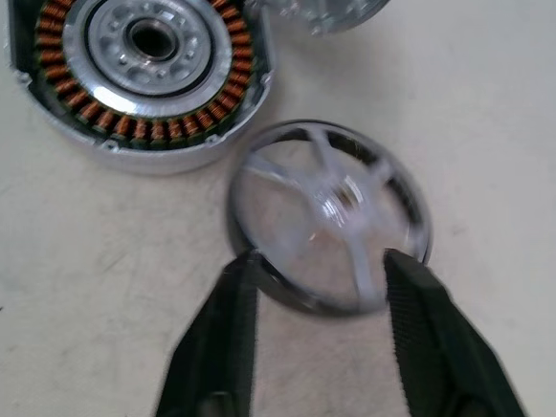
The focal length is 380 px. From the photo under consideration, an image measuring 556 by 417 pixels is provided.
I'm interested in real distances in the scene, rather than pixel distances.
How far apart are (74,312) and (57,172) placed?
50 millimetres

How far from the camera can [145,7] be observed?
141 mm

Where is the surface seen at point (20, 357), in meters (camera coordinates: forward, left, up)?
(0.117, 0.080, -0.046)

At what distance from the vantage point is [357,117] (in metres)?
0.169

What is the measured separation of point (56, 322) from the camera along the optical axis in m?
0.123

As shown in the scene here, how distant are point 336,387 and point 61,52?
148 mm

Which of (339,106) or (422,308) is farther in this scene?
(339,106)

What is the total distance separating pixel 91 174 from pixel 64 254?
30 millimetres

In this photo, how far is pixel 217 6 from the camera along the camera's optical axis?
0.149 m

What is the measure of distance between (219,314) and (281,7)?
0.124 metres

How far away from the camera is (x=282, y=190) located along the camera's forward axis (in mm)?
146

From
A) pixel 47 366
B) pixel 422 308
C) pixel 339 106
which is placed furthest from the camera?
pixel 339 106

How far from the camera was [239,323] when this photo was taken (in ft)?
0.240

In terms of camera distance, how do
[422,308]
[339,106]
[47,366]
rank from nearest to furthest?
[422,308]
[47,366]
[339,106]

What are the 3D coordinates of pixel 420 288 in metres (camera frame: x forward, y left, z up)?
(0.079, -0.030, -0.017)

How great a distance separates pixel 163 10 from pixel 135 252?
0.092 metres

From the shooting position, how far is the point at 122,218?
13.8 centimetres

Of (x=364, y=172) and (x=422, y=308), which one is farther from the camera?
(x=364, y=172)

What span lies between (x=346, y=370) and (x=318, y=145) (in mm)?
85

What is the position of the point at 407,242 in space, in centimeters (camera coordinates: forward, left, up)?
(14.4, -4.9, -1.3)

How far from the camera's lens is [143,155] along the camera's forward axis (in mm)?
130

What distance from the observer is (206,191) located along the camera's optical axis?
14.7cm

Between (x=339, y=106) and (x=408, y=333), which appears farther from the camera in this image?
(x=339, y=106)
